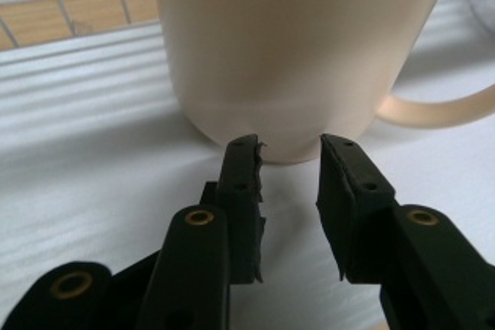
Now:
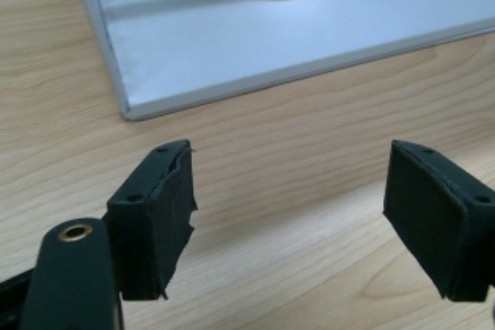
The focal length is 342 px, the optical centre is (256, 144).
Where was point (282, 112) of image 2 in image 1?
out of view
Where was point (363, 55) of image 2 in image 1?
hidden
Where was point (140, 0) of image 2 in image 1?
[17, 140]
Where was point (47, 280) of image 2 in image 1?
on the gripper
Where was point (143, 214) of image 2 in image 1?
on the gripper
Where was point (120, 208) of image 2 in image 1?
on the gripper
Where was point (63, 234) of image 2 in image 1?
on the gripper
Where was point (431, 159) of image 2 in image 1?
on the gripper
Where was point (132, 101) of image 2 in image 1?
out of view
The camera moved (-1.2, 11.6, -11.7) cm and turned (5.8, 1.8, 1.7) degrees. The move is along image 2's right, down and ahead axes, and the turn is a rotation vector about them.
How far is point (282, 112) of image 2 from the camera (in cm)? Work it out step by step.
Match in image 1: out of view, so can't triangulate
Depth ≈ 20.5 cm
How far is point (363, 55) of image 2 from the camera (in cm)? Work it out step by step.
Match in image 1: hidden, so can't triangulate
Depth ≈ 22.8 cm
